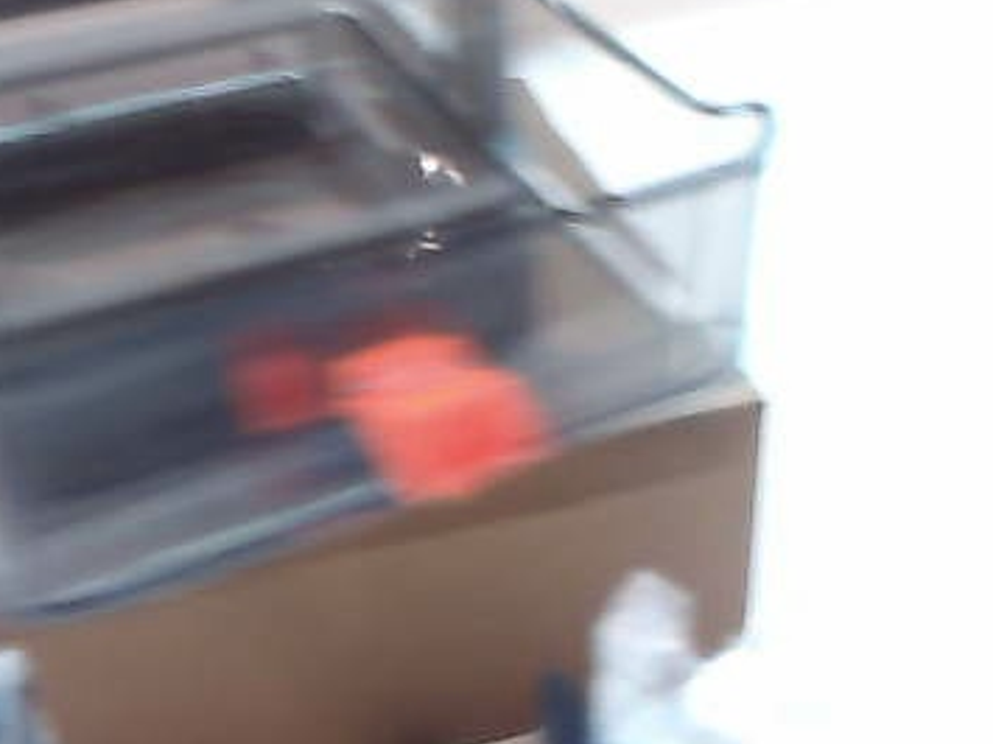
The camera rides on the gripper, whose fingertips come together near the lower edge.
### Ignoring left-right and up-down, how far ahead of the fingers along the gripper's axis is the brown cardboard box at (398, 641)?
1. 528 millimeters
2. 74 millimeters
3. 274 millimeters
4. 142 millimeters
4

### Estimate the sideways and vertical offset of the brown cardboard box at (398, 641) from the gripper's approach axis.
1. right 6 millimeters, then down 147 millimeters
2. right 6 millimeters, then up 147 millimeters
1

